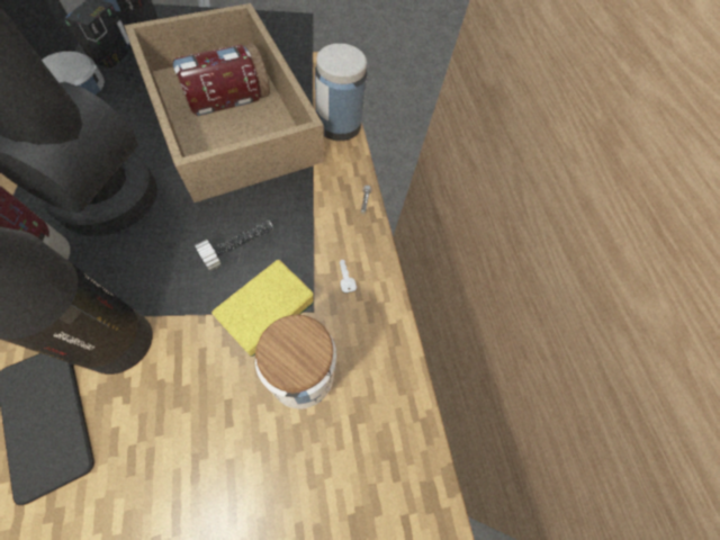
how far the spot at pixel (452, 415) from the spot at pixel (457, 379)
[centimeters]
14.2cm.

What is the distance between the spot at pixel (126, 219) and the bolt at (236, 241), measured point to point (centimeters)?
15.0cm.

What is the depth value of the phone at (43, 426) (centimeters)?
38.1cm.

The jar at (296, 360) further away than the spot at pixel (223, 181)? Write 1 for yes and 0 for no.
0

Say how far the jar at (296, 360) is from the spot at pixel (223, 181). [centimeters]
31.5cm.

Quick one: depth of the spot at pixel (399, 20) (centimeters)?
231.3cm.

Based on this photo, what's the distance between the spot at pixel (163, 115) and the phone at (43, 426) (centimeters)?
39.2cm.

